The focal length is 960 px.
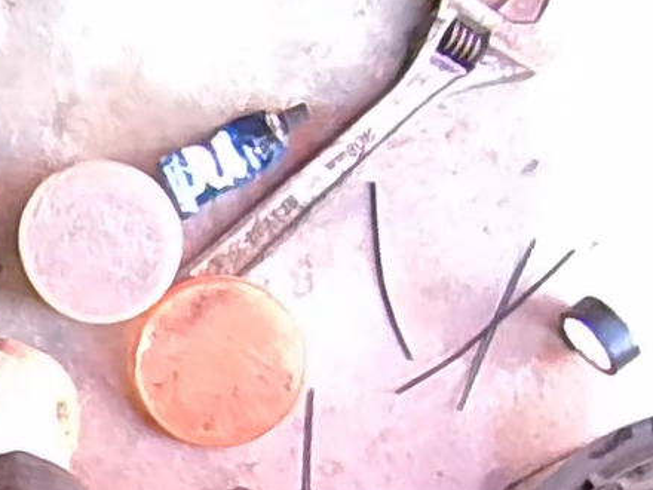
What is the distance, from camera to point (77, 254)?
0.489 m

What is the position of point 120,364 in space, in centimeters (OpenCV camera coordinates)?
(-12.0, 6.9, 55.2)

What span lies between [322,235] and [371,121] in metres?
0.070

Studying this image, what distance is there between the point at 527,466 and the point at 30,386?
12.26 inches

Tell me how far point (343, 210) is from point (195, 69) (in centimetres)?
11.8

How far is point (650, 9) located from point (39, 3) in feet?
1.149

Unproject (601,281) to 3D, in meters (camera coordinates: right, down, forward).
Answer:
(0.164, 0.024, 0.615)

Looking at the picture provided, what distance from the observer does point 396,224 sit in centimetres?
59.2

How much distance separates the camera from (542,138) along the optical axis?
61.1 centimetres

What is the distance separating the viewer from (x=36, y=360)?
0.514m

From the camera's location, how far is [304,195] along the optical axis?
570 mm

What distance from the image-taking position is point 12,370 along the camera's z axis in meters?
0.504

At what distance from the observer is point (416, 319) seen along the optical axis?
596mm

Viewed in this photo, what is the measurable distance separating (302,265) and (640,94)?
227 millimetres

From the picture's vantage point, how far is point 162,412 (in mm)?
543

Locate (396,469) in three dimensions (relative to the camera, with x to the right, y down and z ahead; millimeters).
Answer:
(44, 140, 597)

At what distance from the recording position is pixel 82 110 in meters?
0.553
